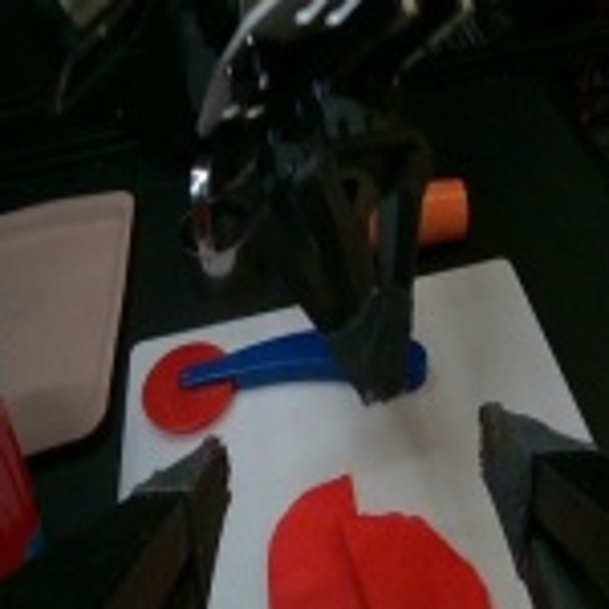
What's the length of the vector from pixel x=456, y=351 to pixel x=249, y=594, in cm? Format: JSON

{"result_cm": 18}

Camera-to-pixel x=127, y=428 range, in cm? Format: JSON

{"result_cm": 41}

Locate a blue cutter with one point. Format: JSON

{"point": [249, 379]}

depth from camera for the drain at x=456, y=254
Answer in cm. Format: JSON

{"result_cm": null}

